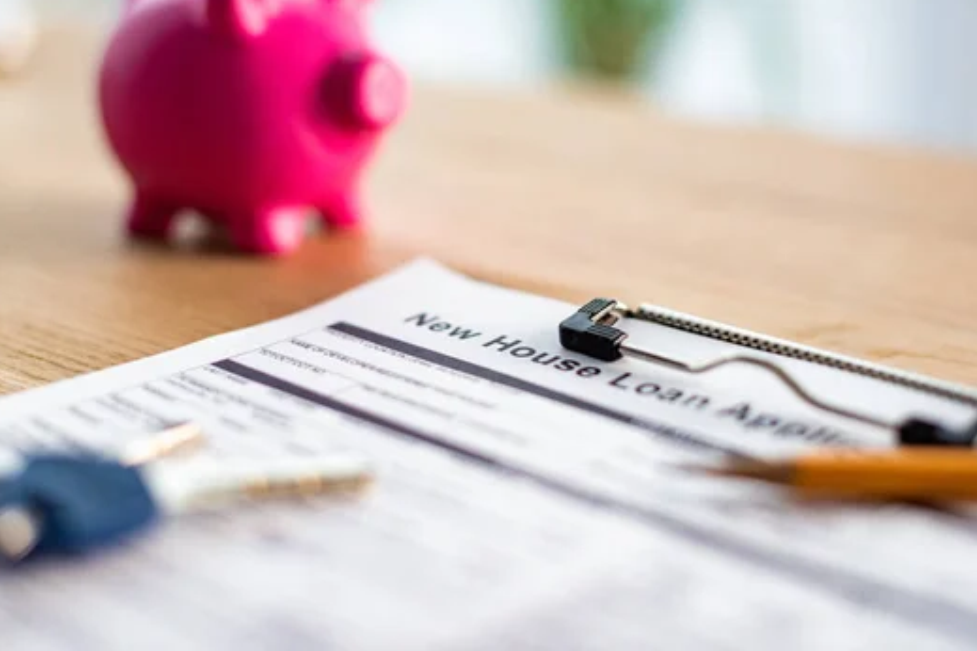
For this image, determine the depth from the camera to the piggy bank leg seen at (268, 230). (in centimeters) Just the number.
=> 61.7
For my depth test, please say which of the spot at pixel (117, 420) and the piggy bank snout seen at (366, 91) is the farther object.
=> piggy bank snout seen at (366, 91)
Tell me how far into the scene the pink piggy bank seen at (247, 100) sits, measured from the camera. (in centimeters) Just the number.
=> 58.9
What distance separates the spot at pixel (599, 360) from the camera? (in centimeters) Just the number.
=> 53.0
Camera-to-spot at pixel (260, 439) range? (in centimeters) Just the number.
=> 47.7
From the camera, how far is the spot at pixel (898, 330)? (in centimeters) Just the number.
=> 57.7
